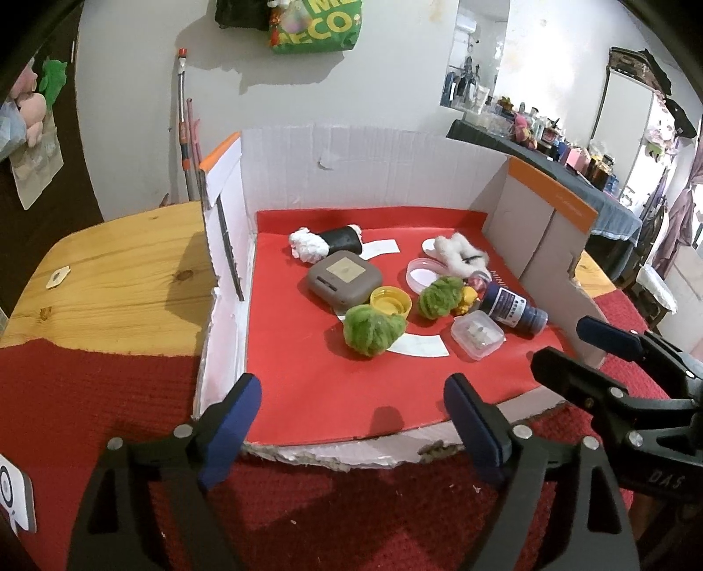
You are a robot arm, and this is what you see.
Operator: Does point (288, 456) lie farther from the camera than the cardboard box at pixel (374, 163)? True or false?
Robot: False
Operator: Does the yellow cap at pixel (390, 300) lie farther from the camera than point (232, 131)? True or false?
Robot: False
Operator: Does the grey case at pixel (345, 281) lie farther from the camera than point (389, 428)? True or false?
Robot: True
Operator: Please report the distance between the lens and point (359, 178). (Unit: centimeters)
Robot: About 23.4 cm
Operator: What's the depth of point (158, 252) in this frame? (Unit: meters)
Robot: About 0.239 m
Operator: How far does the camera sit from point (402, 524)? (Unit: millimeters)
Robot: About 106 mm
